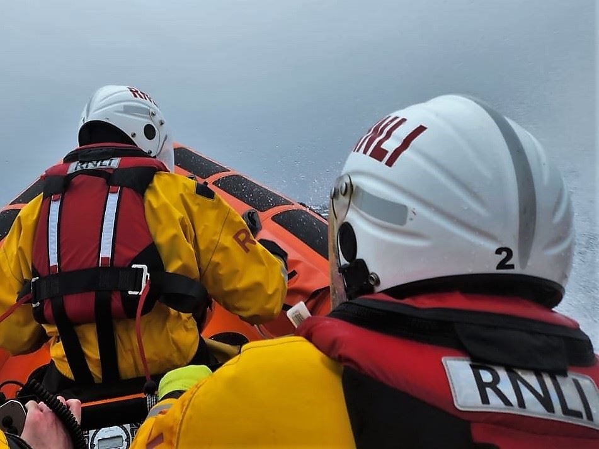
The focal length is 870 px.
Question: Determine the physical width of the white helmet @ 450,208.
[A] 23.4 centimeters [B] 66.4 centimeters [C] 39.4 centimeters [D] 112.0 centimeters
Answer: A

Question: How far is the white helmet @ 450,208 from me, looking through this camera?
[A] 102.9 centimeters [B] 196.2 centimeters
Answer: A

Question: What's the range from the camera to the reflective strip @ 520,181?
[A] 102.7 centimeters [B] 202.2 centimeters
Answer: A

